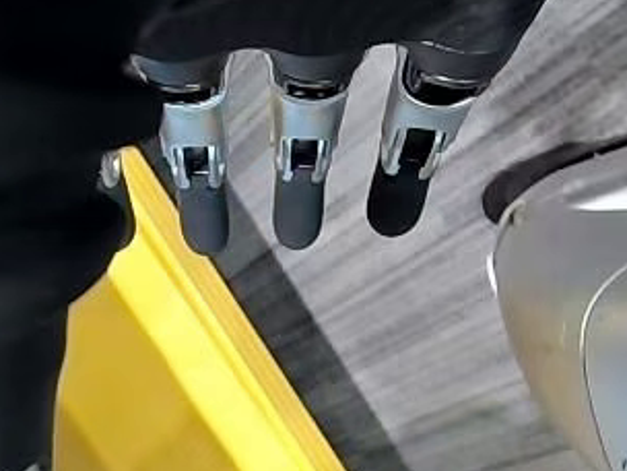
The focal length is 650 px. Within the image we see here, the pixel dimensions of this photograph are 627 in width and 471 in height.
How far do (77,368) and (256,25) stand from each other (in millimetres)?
691

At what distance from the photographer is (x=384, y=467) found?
78.2 centimetres

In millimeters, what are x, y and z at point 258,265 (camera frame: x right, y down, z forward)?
(-66, 36, 772)

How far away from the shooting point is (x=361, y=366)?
752 mm

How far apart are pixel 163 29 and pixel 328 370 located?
71.5 centimetres

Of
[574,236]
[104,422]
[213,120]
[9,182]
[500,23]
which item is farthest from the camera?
[104,422]

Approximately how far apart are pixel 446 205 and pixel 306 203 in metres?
0.492

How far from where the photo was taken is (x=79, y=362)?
0.699 m

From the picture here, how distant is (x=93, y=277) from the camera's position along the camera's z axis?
0.065 m

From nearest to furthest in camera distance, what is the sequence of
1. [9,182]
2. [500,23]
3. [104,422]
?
[9,182], [500,23], [104,422]

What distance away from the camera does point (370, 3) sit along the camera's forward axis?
89 mm

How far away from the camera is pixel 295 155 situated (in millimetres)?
169

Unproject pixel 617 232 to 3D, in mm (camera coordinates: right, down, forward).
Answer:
(107, 0, 243)

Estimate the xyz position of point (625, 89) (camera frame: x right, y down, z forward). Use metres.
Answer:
(0.251, -0.114, 0.576)

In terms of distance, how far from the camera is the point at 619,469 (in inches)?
7.78

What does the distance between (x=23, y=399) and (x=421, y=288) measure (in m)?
0.644

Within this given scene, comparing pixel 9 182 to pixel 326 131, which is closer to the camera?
pixel 9 182

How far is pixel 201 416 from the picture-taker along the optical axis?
633mm

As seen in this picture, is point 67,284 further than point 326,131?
No

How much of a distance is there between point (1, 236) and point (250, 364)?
55.1 centimetres

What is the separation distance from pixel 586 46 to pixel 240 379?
0.403 metres

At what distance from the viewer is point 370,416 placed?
30.22 inches

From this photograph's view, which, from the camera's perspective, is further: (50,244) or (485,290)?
(485,290)
